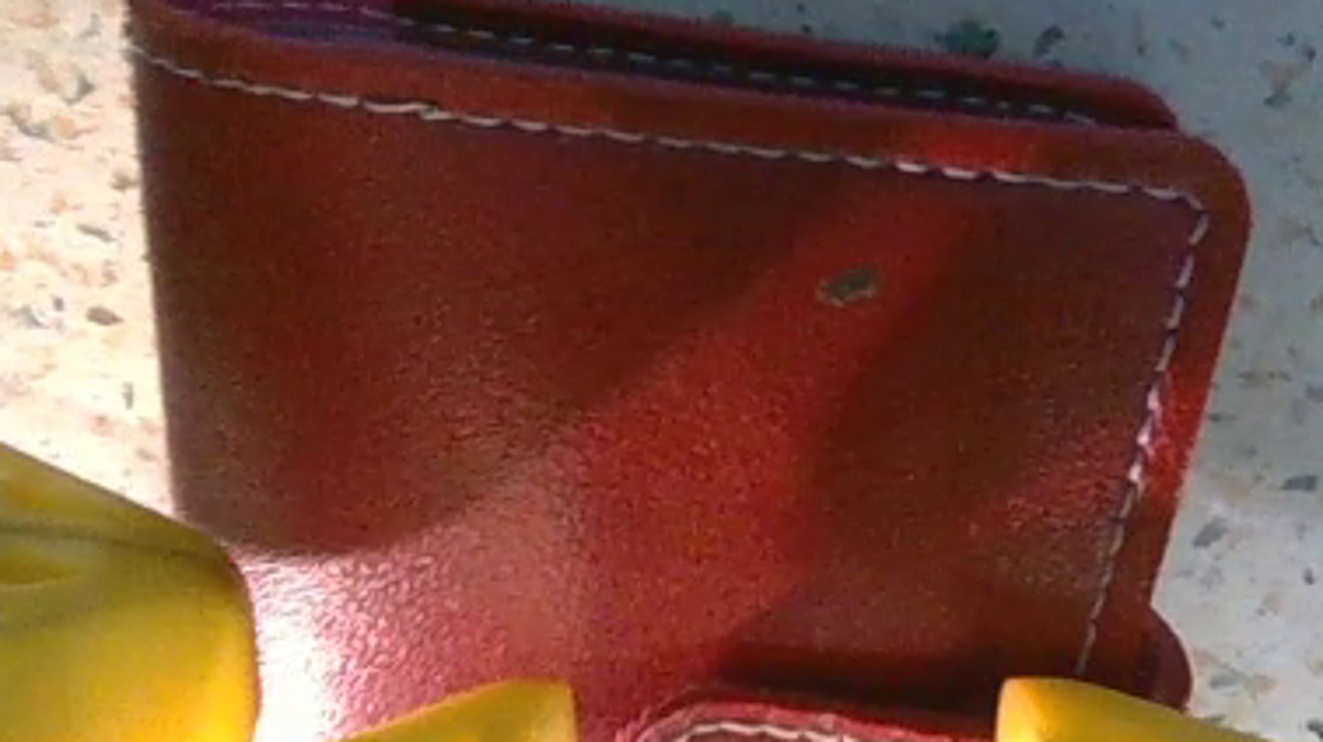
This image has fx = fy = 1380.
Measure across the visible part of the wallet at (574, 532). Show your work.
Real size ≈ 7.2 cm
Edge pixels: (171, 481), (1150, 607)
Size in the image = √((1150 − 171)² + (607 − 481)²) = 987 px
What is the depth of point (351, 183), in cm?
8.5
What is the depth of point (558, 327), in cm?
8.8
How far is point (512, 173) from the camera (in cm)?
8.4
